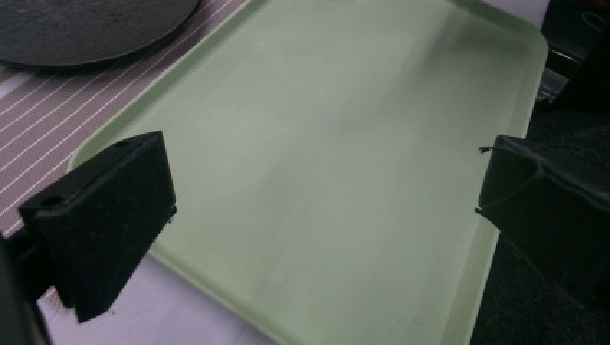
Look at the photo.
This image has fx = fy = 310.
How far away does the pale green tray near (x=338, y=166) sit from the point where this was shot? A rough figure will do.
Answer: 23 cm
I want to know how far the spot at (x=318, y=53) is from the camera. A rough figure will do.
Answer: 28 cm
closer one? the spot at (x=205, y=183) / the dark round plate near (x=87, y=25)
Answer: the spot at (x=205, y=183)
distance camera the striped mat near (x=65, y=114)
A rough figure will do.
Answer: 23 cm
what is distance of the spot at (x=459, y=207) to the camera
A rough figure will do.
Answer: 23 cm
is the spot at (x=346, y=102) behind the spot at (x=340, y=226) depth-wise
Answer yes or no.
Answer: yes
Can you see whether the spot at (x=566, y=227) or the spot at (x=6, y=134) is farther from the camera?
Answer: the spot at (x=6, y=134)
Give me the direct distance from the striped mat near (x=65, y=114) to the dark round plate near (x=87, y=25). A rough figure will do.
Answer: 9 cm
